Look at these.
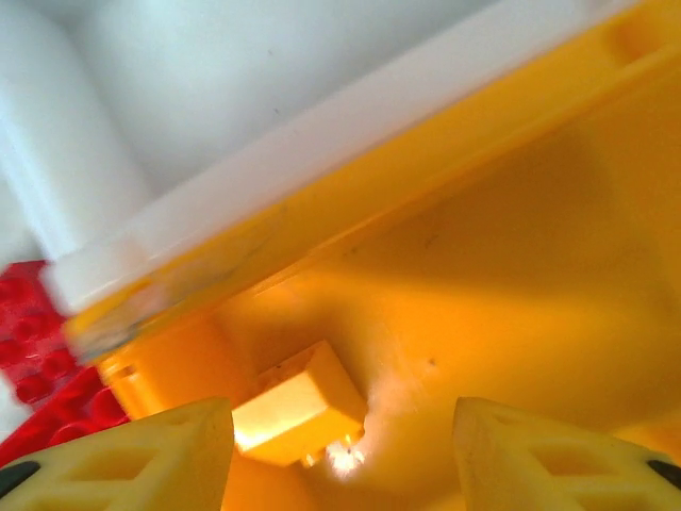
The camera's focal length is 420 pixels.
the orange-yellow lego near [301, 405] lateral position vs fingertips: 1.2 cm left
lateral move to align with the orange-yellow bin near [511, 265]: 5.6 cm right
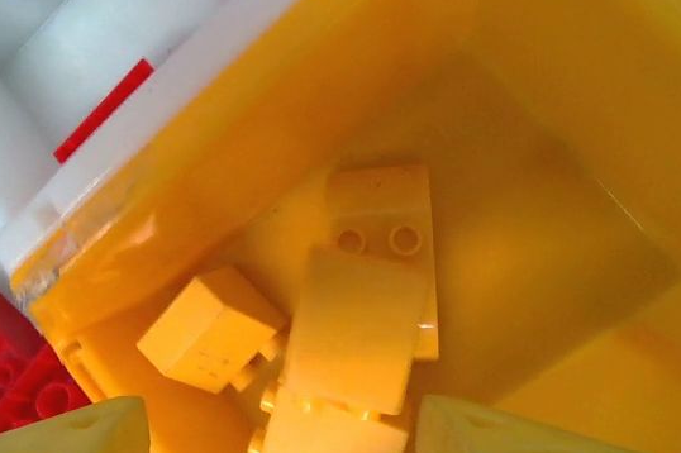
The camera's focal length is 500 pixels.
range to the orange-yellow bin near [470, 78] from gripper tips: 12.3 cm
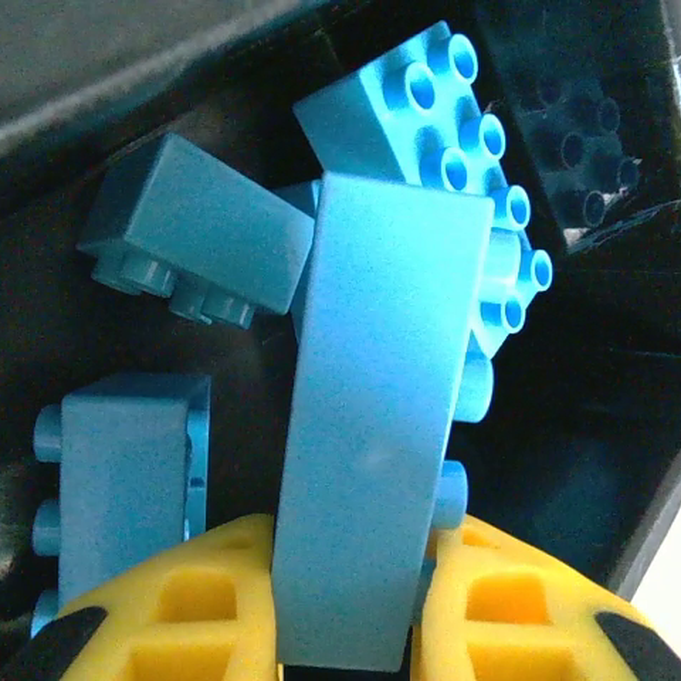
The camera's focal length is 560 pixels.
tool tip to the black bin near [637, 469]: 6.4 cm
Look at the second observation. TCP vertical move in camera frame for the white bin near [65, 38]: up
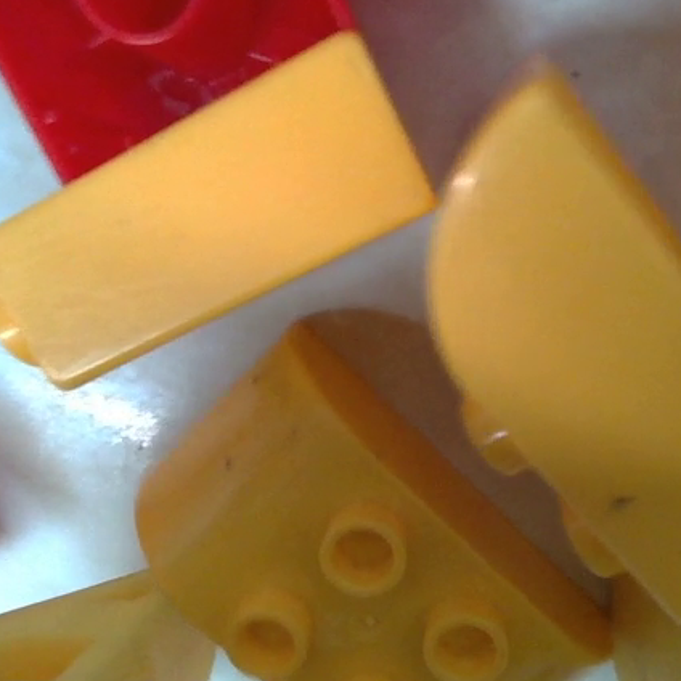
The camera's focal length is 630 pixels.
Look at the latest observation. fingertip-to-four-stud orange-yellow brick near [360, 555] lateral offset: 0.6 cm left
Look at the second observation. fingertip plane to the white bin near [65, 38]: 14.9 cm
